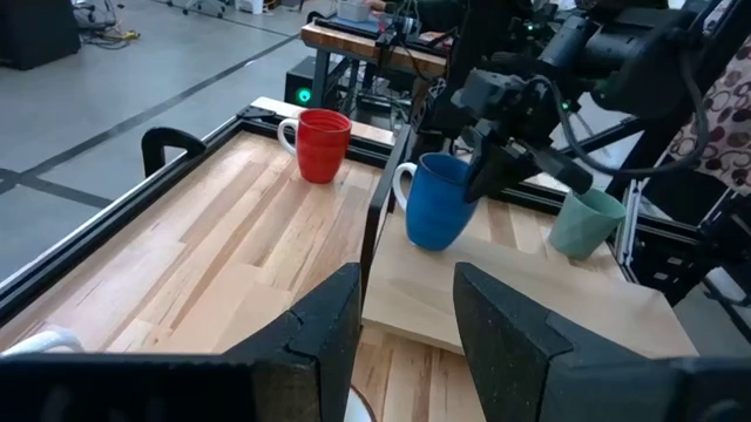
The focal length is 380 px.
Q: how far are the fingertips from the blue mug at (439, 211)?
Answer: From the end effector fingertips to the blue mug at (439, 211) it is 13.5 in.
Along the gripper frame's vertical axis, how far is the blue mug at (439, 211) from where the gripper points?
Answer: The up/down move of the end effector in its own frame that lines it up with the blue mug at (439, 211) is 3.7 in down.
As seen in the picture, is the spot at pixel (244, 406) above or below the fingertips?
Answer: The spot at pixel (244, 406) appears below the fingertips in the picture.
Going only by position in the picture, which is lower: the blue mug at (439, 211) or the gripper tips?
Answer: The gripper tips are lower in the picture.
